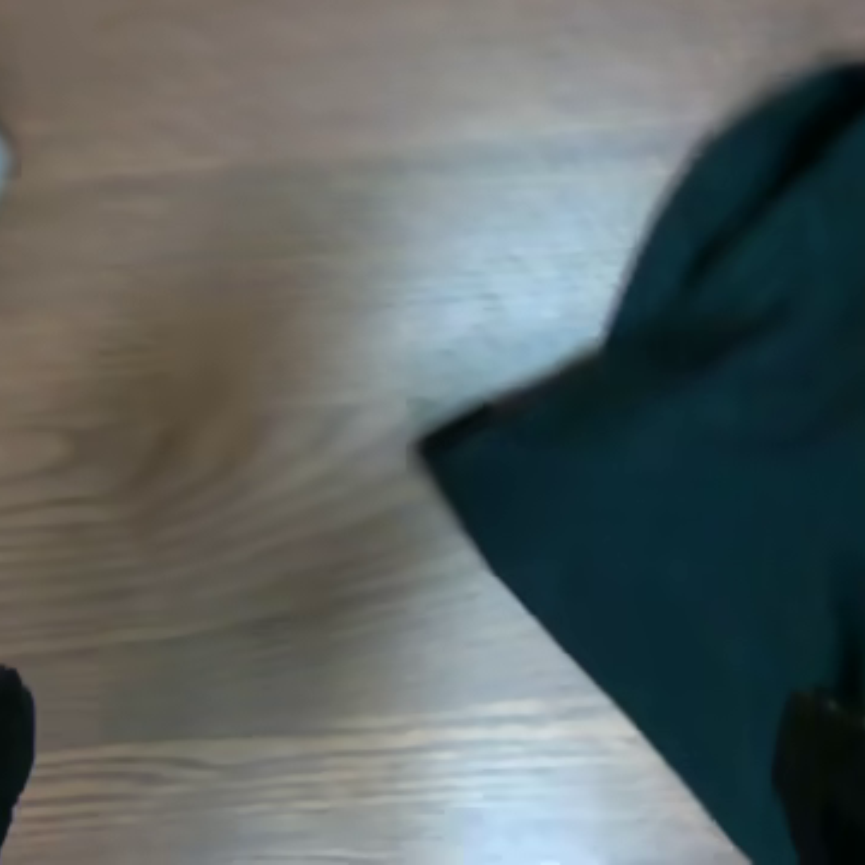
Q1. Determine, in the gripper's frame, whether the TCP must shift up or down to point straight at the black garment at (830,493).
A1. down

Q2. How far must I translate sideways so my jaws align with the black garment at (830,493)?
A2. 16.3 cm to the right

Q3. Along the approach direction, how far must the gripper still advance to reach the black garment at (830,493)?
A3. 18.9 cm

